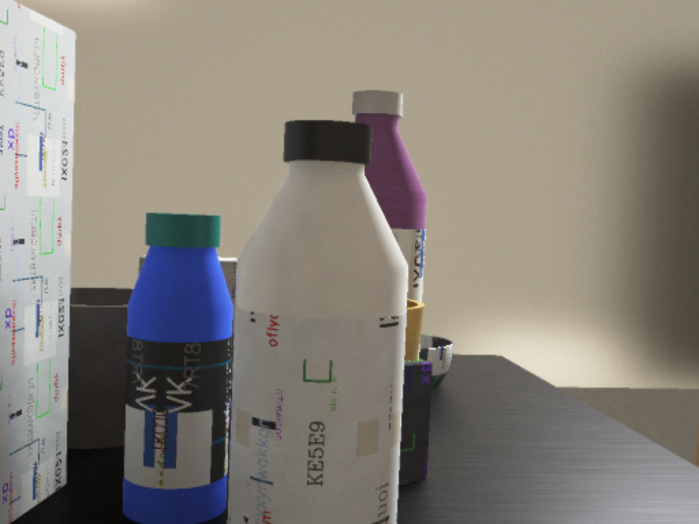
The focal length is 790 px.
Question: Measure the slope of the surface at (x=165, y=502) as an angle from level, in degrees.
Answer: 90

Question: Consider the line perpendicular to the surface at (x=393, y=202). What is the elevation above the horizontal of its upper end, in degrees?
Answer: 0

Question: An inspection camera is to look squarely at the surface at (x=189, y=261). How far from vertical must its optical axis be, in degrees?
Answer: 71

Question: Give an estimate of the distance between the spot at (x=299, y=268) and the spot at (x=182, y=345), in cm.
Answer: 8.4

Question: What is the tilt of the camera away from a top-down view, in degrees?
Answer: 87

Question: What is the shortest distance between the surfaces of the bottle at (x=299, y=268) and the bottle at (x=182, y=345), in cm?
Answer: 2.7

